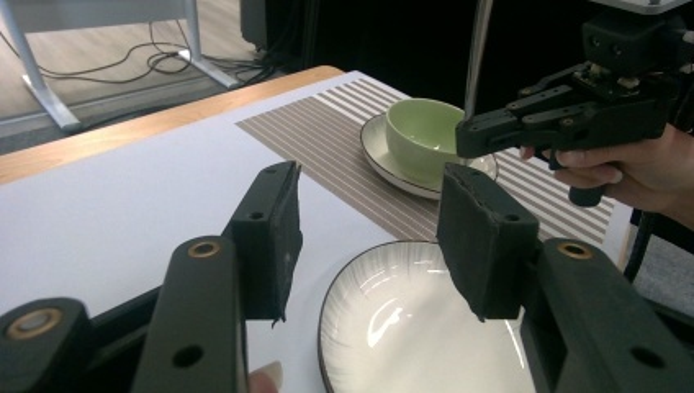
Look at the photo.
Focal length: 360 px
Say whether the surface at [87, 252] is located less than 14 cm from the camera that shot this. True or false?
false
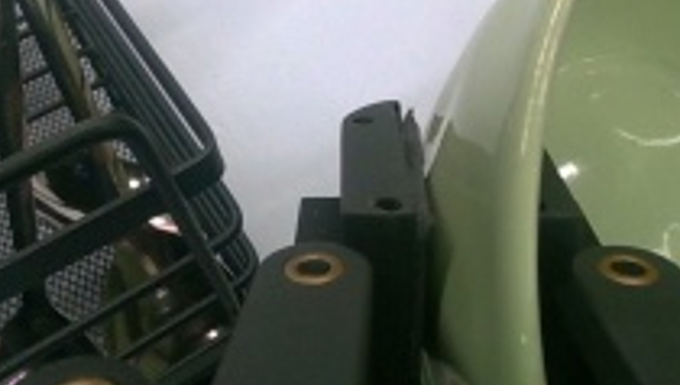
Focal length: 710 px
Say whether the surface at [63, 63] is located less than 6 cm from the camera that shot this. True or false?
false
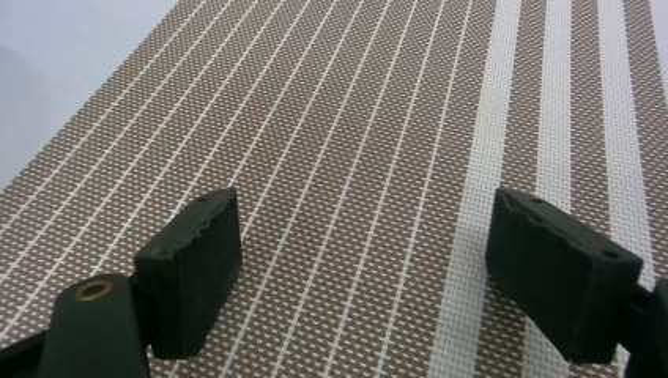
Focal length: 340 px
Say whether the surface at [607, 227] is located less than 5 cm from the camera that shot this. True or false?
false
